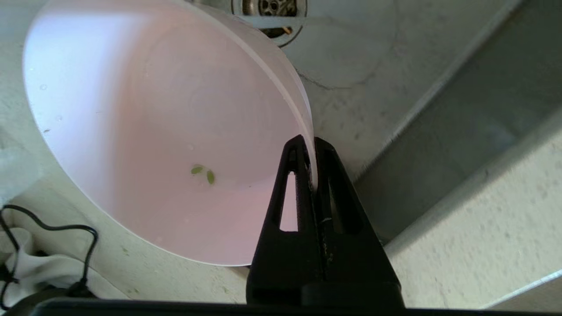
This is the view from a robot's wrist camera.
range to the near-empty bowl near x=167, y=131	20.2 cm.
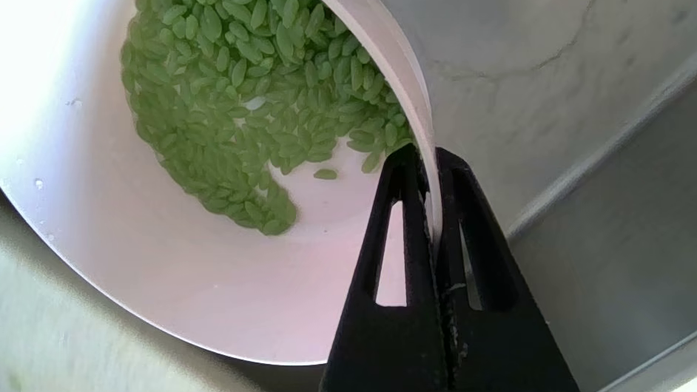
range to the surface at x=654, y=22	33.6 cm.
